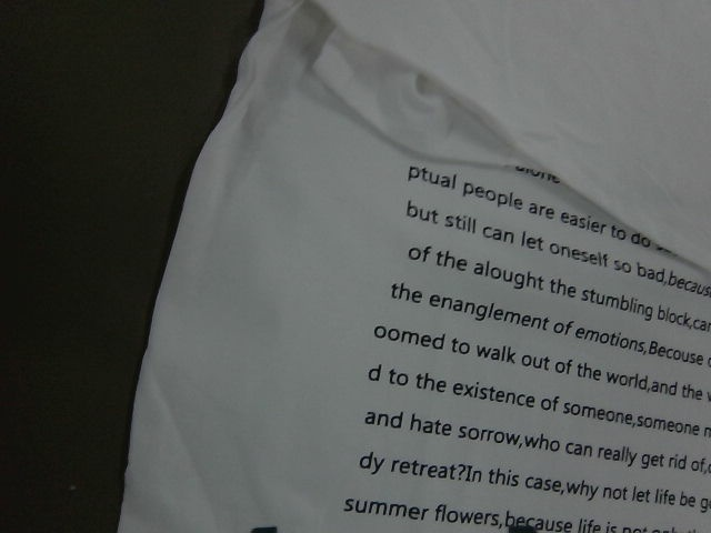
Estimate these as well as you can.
Determine whether the surface at x=297, y=62 is positioned at a distance of less than 4.2 inches from the camera. (yes/no)
Answer:
no
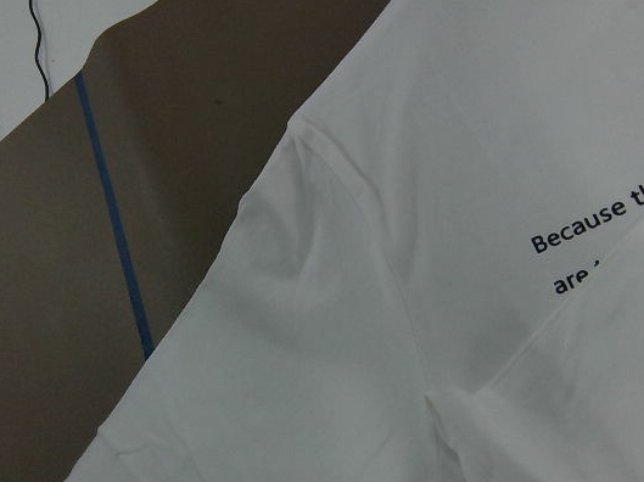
Determine whether the surface at x=419, y=152 is positioned at a distance of less than 20 inches from the camera. (yes/no)
Answer:
yes
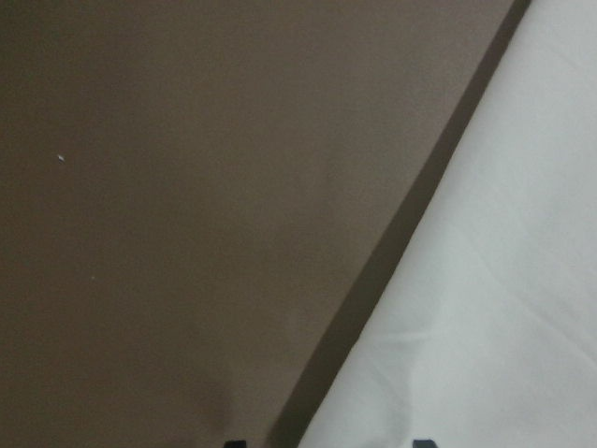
Determine whether the surface at x=167, y=332 is positioned at a distance of less than 10 inches from the camera. (yes/no)
Answer:
yes
